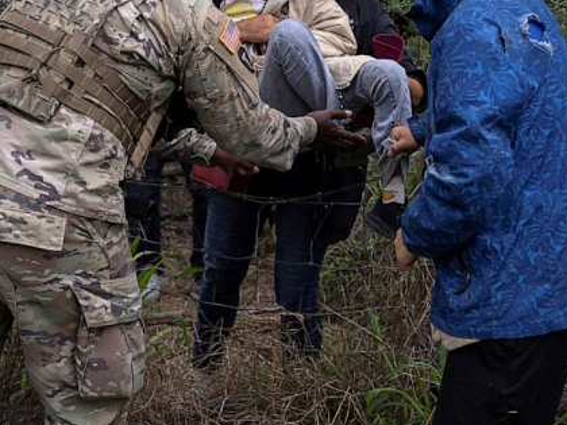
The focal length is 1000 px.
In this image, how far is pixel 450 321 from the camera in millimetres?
2302

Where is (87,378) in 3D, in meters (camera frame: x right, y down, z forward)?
(-0.47, 0.40, 2.41)

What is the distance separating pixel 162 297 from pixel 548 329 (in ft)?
8.22

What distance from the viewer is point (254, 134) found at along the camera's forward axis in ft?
8.39

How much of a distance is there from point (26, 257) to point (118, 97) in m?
0.43

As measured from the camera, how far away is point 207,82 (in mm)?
2421

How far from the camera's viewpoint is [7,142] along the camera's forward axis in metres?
2.32

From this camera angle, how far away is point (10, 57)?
2.33 m

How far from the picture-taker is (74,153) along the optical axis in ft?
7.60

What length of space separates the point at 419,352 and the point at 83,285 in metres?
1.42

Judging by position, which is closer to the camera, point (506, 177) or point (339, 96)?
point (506, 177)

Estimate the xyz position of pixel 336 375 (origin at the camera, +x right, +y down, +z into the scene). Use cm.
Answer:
(17, 53, 327)

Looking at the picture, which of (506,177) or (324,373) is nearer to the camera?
(506,177)

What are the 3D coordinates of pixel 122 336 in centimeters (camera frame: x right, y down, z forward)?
(-39, 30, 244)

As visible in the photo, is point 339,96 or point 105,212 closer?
point 105,212

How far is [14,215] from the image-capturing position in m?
2.28

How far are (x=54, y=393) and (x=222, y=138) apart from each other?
0.75 metres

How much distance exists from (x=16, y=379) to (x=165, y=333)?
1057 millimetres

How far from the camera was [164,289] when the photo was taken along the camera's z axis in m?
4.57

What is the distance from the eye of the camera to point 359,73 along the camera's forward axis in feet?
9.75

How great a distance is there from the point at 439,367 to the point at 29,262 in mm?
1533
